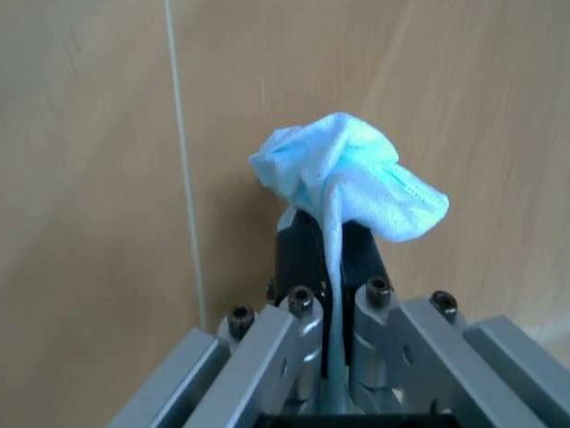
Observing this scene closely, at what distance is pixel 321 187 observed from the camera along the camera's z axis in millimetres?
123

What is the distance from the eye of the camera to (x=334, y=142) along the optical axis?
12.7 cm

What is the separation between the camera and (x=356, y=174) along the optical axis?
0.122 m

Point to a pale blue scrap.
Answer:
[348,177]

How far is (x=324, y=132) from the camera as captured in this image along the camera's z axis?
0.132 metres

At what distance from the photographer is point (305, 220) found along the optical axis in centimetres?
13.0

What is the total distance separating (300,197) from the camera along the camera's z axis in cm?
13.2

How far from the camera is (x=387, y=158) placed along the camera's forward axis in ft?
0.431
